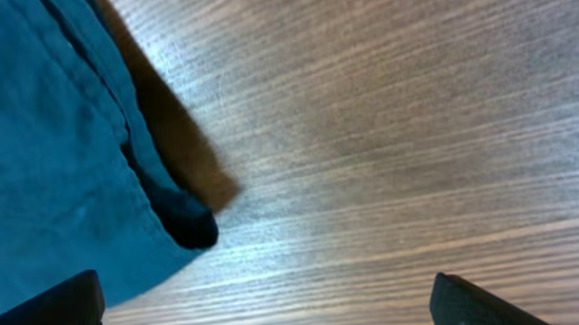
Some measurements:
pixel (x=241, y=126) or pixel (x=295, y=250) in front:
Pixel (x=241, y=126).
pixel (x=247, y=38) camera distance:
13.6 centimetres.
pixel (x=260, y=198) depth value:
16.8 centimetres.
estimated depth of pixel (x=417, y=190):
14.9 centimetres.
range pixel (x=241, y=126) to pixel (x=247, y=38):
3.8 centimetres.
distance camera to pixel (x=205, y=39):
14.0 centimetres.
